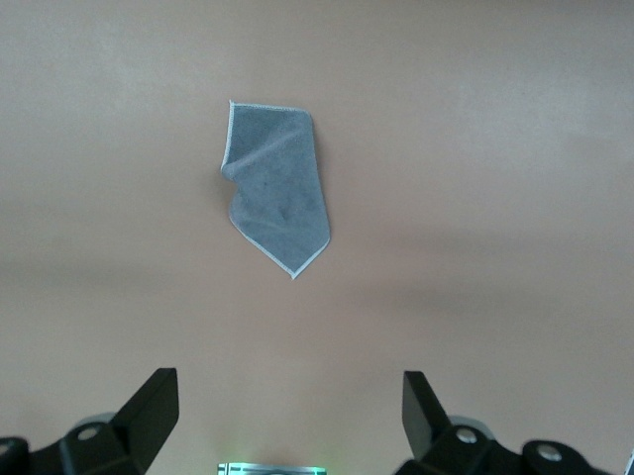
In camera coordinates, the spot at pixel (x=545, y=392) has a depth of 0.667 m.
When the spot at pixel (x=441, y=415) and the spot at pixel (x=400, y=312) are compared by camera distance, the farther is the spot at pixel (x=400, y=312).
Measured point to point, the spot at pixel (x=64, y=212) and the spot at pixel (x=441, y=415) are 0.607 m apart.
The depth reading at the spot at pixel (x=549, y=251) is 0.602 m.
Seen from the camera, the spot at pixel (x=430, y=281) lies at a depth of 0.606 m.
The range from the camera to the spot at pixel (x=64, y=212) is 0.555 m.
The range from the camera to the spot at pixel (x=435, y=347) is 0.636 m.
